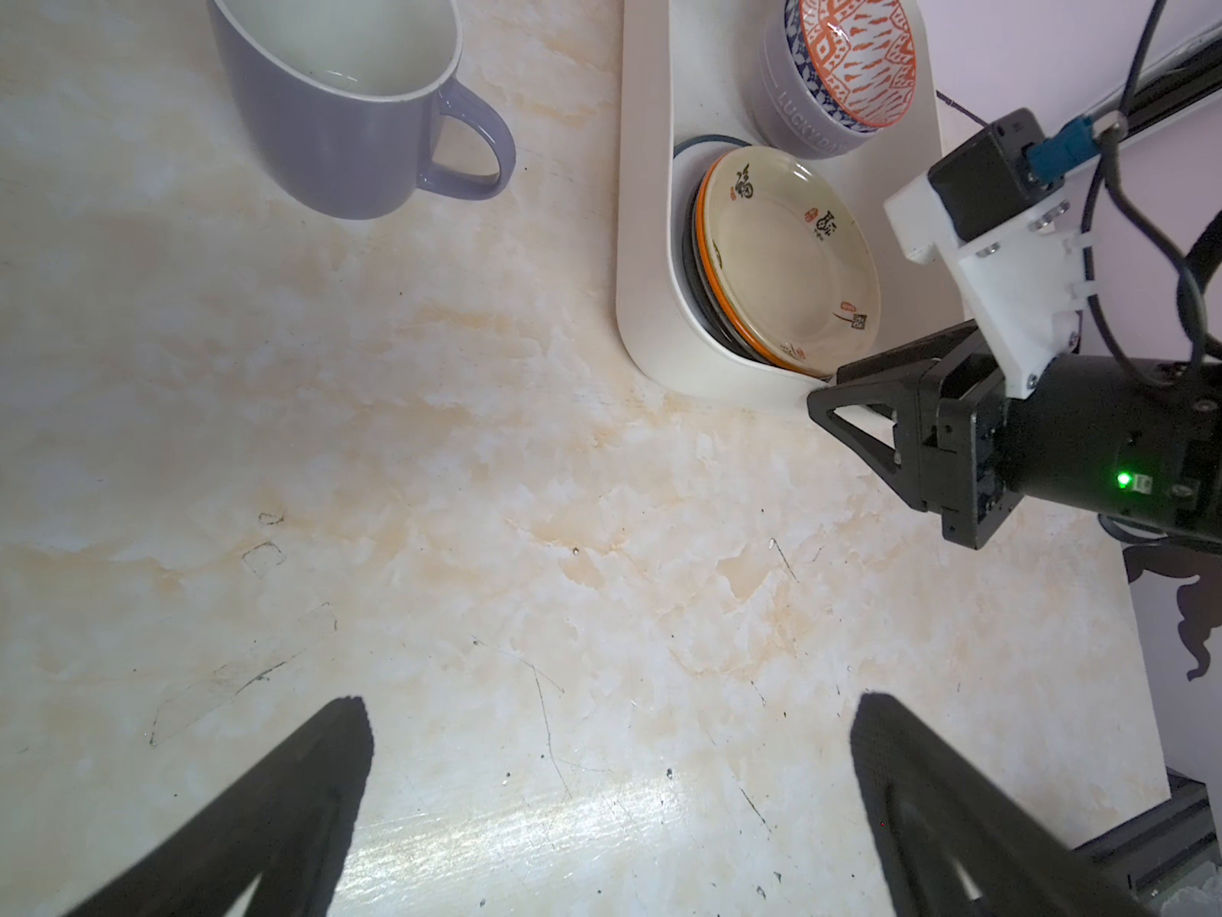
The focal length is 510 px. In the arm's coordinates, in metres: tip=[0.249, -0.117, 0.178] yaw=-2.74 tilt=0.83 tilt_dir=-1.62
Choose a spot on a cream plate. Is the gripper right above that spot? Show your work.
Cream plate: at (790, 254)
Going straight down, the gripper lands at: (444, 646)
Gap right in the image: about 0.214 m
Gap up in the image: about 0.236 m
Image right, in the arm's axes = (cos(yaw), sin(yaw)) = (cos(-2.74), sin(-2.74)) = (-0.920, -0.391)
Image up, in the arm's axes = (-sin(yaw), cos(yaw)) = (0.391, -0.920)
Move = gap right * image right + gap up * image up = 0.214 * (-0.920, -0.391) + 0.236 * (0.391, -0.920) = (-0.105, -0.301) m
Goal = tip + move = (0.249, -0.117) + (-0.105, -0.301) = (0.144, -0.418) m
Length of the move = sqrt((-0.105)^2 + (-0.301)^2) = 0.319 m
Lined up (within 0.02 m)? 0.319 >= 0.02, so no
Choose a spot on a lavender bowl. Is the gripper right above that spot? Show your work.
Lavender bowl: at (794, 104)
Going straight down, the gripper lands at: (444, 646)
Gap right in the image: about 0.204 m
Gap up in the image: about 0.329 m
Image right, in the arm's axes = (cos(yaw), sin(yaw)) = (cos(-2.74), sin(-2.74)) = (-0.920, -0.391)
Image up, in the arm's axes = (-sin(yaw), cos(yaw)) = (0.391, -0.920)
Move = gap right * image right + gap up * image up = 0.204 * (-0.920, -0.391) + 0.329 * (0.391, -0.920) = (-0.059, -0.382) m
Goal = tip + move = (0.249, -0.117) + (-0.059, -0.382) = (0.190, -0.499) m
Length of the move = sqrt((-0.059)^2 + (-0.382)^2) = 0.387 m
Lined up (within 0.02 m)? 0.387 >= 0.02, so no
